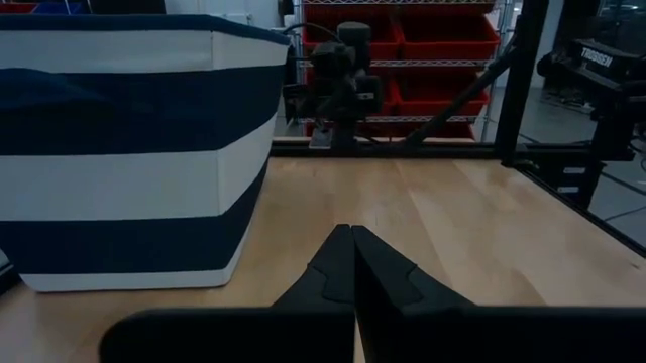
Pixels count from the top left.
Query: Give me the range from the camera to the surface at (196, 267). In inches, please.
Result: 12in.
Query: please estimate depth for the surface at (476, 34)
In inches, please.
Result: 84in.
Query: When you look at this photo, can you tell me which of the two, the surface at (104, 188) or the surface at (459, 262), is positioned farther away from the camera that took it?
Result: The surface at (459, 262).
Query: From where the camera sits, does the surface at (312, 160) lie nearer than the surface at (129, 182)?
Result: Nope.
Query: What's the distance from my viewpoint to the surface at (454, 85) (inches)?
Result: 85in.
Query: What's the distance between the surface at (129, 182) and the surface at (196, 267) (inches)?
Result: 4in.
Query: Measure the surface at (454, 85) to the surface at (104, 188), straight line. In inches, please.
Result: 88in.
